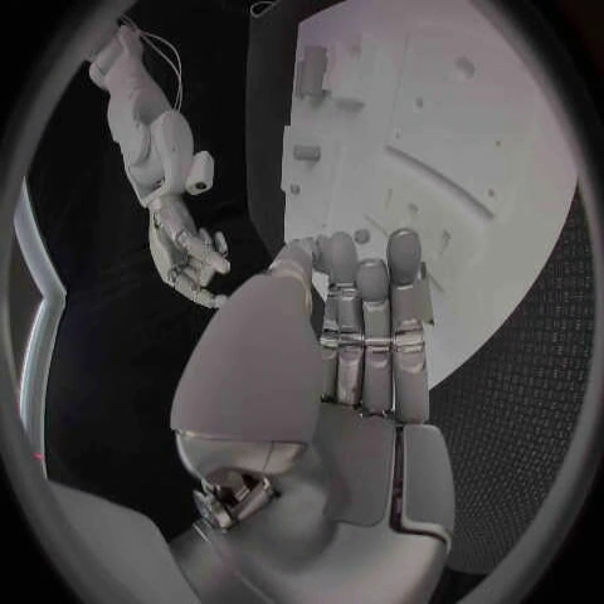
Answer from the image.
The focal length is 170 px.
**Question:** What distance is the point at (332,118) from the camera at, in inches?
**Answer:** 6.7 inches, roughly.

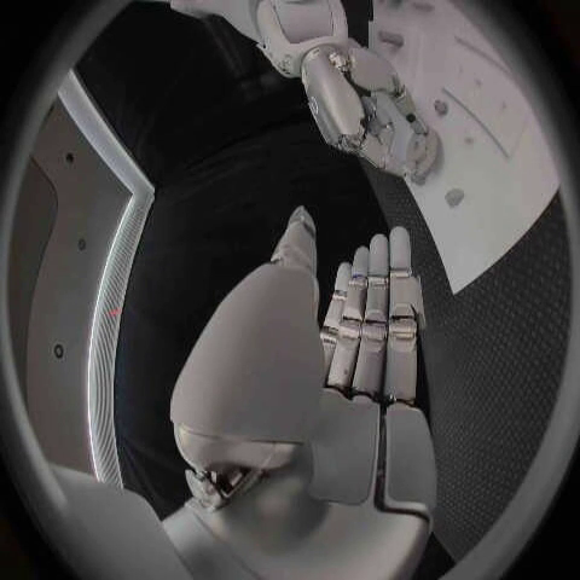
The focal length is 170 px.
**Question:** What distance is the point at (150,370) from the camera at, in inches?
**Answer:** 26.9 inches, roughly.

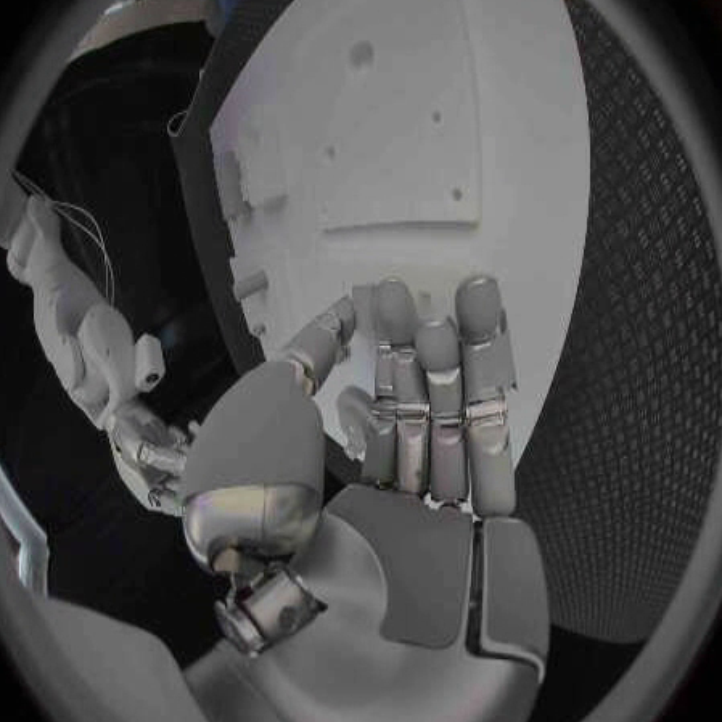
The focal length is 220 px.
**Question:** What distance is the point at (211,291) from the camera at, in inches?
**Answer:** 18.6 inches, roughly.

